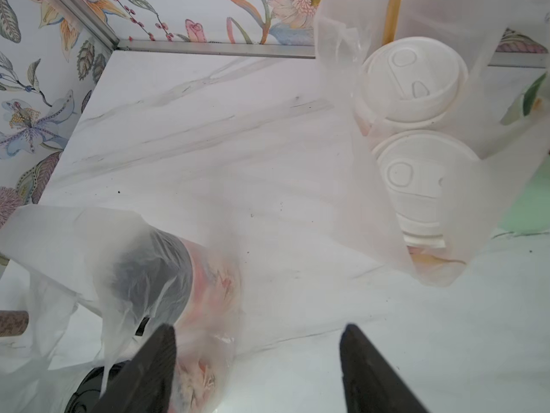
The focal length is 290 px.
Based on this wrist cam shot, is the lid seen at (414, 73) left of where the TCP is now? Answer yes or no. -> no
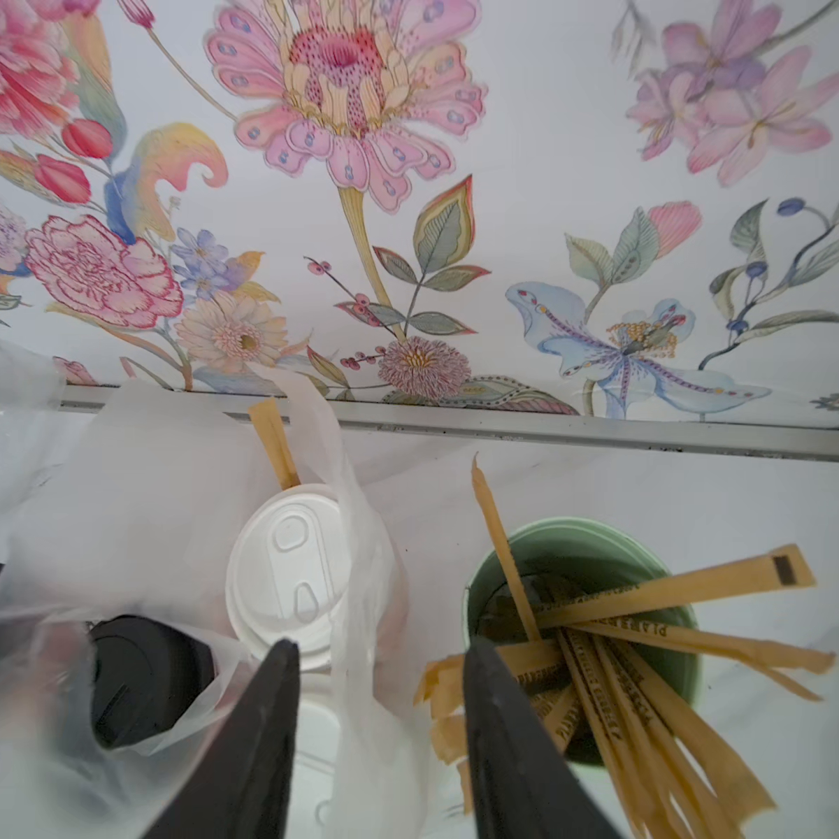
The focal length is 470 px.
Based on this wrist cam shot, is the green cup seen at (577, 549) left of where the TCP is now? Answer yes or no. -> no
